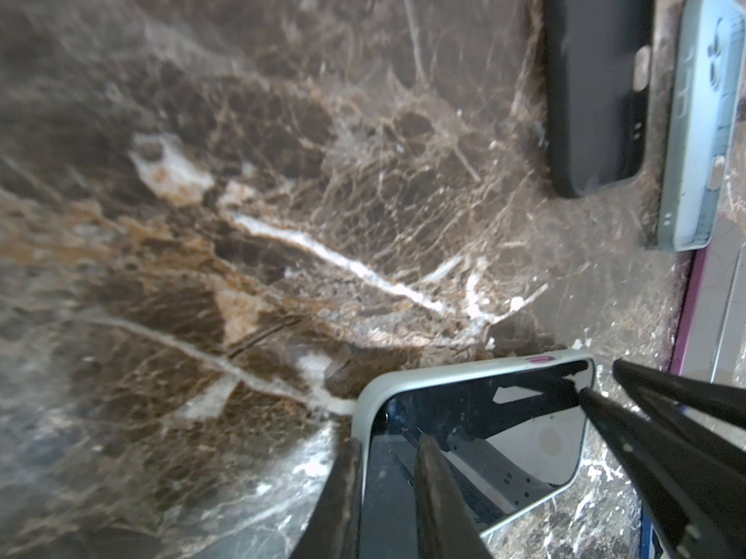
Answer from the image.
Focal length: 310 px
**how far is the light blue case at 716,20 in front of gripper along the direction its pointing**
7.7 in ahead.

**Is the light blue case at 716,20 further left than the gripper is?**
no

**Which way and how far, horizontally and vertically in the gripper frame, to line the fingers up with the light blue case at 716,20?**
Move 8.8 in to the right and 5.5 in up.

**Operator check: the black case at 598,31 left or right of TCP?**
The answer is right.

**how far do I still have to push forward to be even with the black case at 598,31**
4.6 in along the approach axis.

